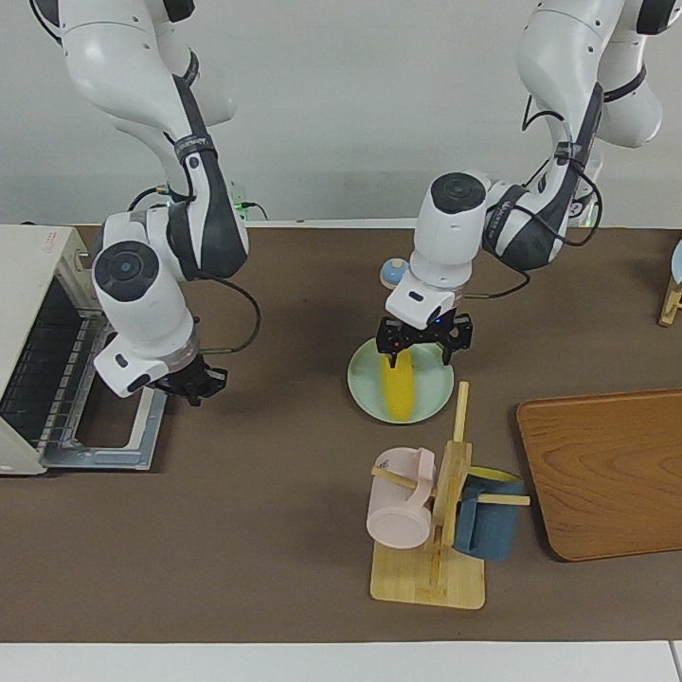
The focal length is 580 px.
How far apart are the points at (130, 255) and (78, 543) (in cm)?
47.8
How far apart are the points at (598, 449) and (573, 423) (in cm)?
5.6
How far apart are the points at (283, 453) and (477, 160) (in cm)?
128.6
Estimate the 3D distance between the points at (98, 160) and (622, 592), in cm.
181.3
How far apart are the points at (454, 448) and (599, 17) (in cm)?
58.1
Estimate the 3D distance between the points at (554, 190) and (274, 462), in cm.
58.3
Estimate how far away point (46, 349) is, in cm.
102.6
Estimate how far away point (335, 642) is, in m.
0.782
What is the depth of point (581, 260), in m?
1.198
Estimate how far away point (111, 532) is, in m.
0.863
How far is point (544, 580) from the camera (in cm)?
83.7
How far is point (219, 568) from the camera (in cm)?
83.7
